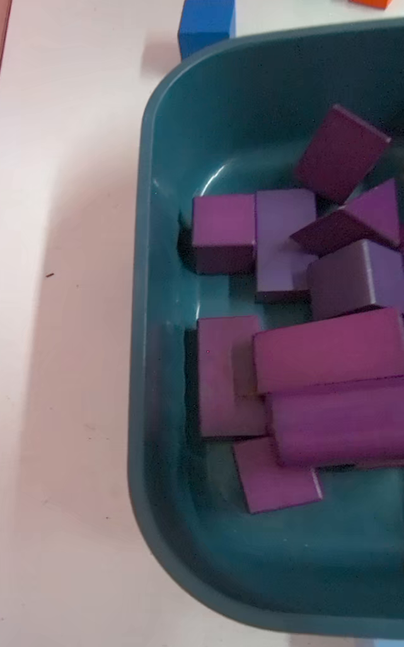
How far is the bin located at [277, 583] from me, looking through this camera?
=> ~0.149 meters.
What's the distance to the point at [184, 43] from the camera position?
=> ~0.277 meters.
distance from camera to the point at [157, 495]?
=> ~0.145 meters.
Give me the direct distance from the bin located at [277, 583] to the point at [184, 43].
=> ~0.297 meters.
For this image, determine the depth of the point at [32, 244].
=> ~0.257 meters.
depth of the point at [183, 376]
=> ~0.206 meters.
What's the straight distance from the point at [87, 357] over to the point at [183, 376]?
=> ~0.054 meters.
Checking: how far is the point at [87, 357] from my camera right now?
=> ~0.225 meters.
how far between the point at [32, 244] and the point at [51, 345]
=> ~0.066 meters.
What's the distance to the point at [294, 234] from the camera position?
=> ~0.208 meters.
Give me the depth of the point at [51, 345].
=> ~0.230 meters.
